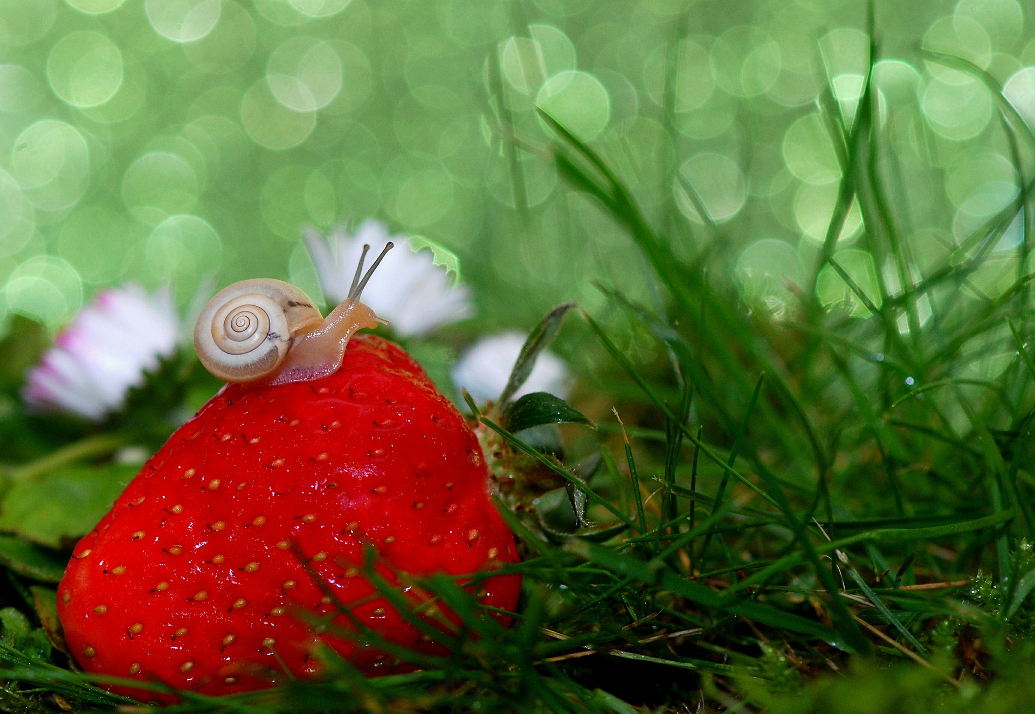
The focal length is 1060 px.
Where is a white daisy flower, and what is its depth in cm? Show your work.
Pixel: (393, 283)
Edge pixels: (302, 237), (468, 316)
Size in pixels = √((468 - 302)² + (316 - 237)²) = 184 px
Actual size ≈ 2.1 cm
Distance from the camera = focal length · actual size / size in pixels = 1060 · 2.1 / 184 = 12.1 cm
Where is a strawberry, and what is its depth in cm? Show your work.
Pixel: (282, 527)
Edge pixels: (67, 636), (474, 437)
Size in pixels = √((474 - 67)² + (636 - 437)²) = 453 px
Actual size ≈ 3.6 cm
Distance from the camera = focal length · actual size / size in pixels = 1060 · 3.6 / 453 = 8.4 cm
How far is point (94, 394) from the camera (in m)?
0.126
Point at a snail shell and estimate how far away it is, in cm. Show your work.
Pixel: (253, 328)
Edge pixels: (200, 359), (308, 296)
Size in pixels = √((308 - 200)² + (359 - 296)²) = 125 px
Actual size ≈ 1.0 cm
Distance from the camera = focal length · actual size / size in pixels = 1060 · 1.0 / 125 = 8.5 cm
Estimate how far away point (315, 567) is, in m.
0.082
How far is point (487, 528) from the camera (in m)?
0.087
